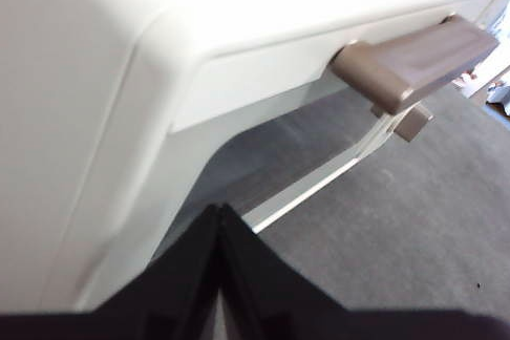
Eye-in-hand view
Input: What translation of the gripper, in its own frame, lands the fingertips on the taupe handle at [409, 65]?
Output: 2.6 in right / 1.2 in up / 2.4 in forward.
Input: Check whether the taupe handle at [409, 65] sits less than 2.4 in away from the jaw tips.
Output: No.
